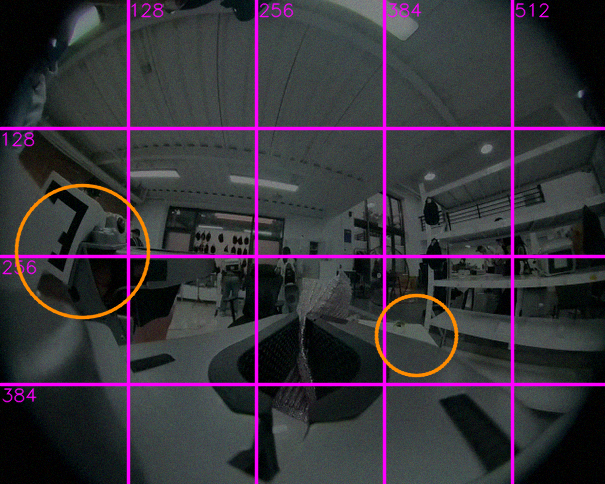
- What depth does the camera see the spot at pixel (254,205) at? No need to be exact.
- 3.7 metres
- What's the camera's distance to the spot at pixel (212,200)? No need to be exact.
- 3.4 metres
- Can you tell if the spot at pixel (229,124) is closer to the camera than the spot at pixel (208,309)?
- yes
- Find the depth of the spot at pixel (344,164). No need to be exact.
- 2.2 metres
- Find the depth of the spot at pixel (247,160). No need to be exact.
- 1.9 metres
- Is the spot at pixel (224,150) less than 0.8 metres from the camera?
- no
